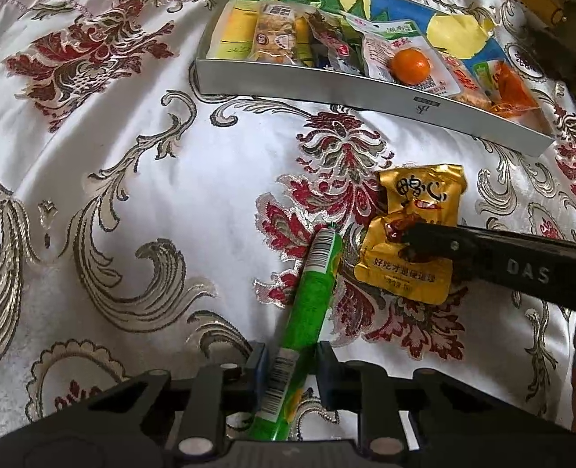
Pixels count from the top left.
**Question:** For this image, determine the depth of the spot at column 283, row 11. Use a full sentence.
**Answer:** The distance from the camera to the spot at column 283, row 11 is 269 mm.

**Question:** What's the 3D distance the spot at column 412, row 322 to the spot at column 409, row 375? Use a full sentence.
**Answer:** The actual distance between the spot at column 412, row 322 and the spot at column 409, row 375 is close to 35 mm.

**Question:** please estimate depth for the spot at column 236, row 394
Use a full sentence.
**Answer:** The range from the camera to the spot at column 236, row 394 is 87 mm.

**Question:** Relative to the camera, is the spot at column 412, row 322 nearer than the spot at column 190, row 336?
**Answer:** No.

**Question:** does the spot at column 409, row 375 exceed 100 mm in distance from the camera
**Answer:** Yes.

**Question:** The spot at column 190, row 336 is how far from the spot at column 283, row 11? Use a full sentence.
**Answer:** Measured point to point, the spot at column 283, row 11 and the spot at column 190, row 336 are 302 mm apart.

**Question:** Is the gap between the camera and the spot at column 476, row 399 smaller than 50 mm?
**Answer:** No.

